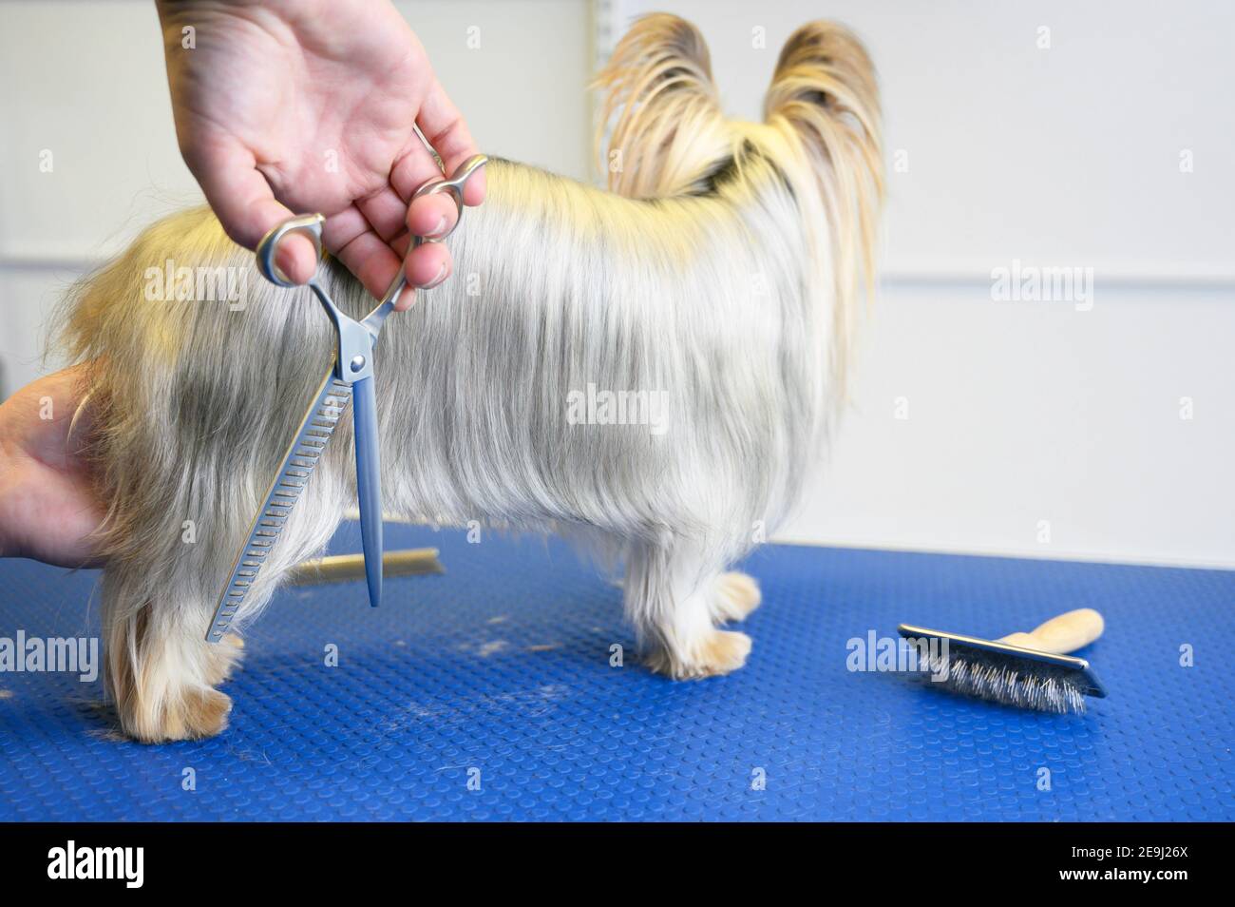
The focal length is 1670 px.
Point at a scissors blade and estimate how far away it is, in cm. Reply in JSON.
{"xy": [280, 498], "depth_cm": 56.9}
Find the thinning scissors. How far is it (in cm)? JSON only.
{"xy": [329, 414], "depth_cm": 56.3}
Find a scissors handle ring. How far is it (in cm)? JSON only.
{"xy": [452, 190], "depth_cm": 57.6}
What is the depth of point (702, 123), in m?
0.74
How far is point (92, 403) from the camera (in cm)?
60.7
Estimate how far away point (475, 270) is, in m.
0.61
